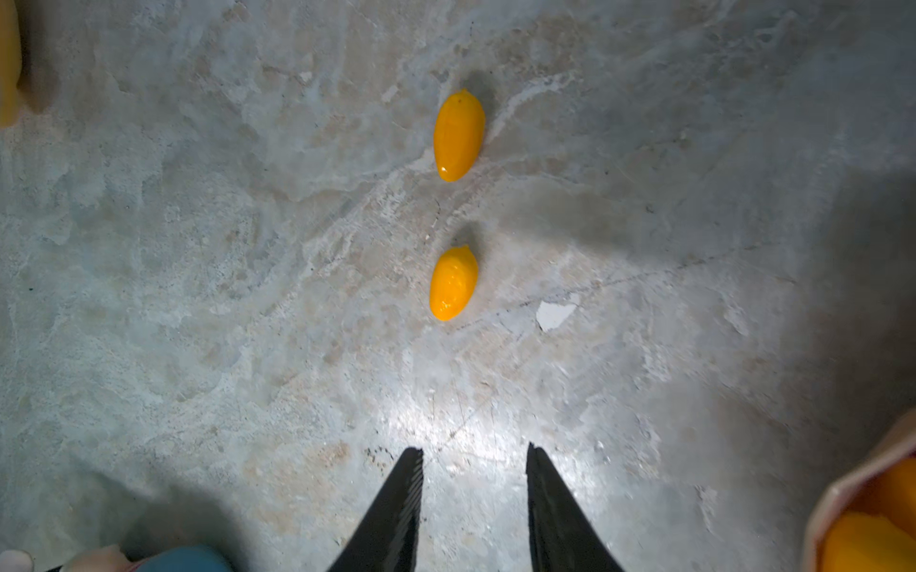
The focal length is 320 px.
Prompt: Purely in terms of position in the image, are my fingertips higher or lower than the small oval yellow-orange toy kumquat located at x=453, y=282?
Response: The fingertips are lower in the image.

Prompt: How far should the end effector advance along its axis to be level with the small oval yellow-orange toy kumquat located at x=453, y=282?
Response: Around 8.0 centimetres forward.

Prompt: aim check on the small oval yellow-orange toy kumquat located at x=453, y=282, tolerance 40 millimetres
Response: Yes.

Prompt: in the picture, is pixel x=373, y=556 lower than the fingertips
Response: Yes.

